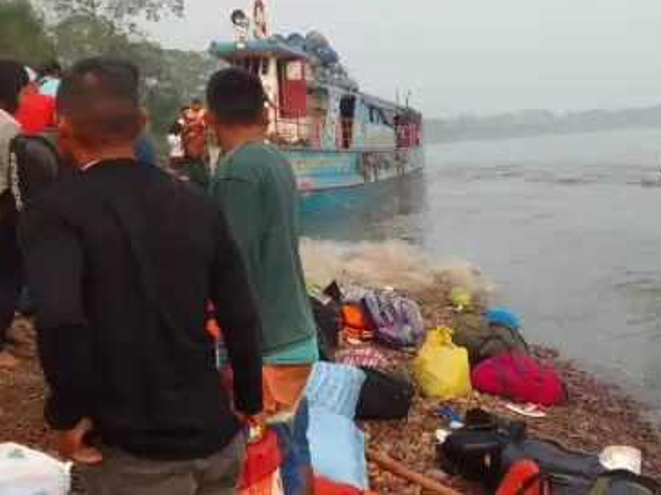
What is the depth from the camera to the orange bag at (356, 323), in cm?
663.3
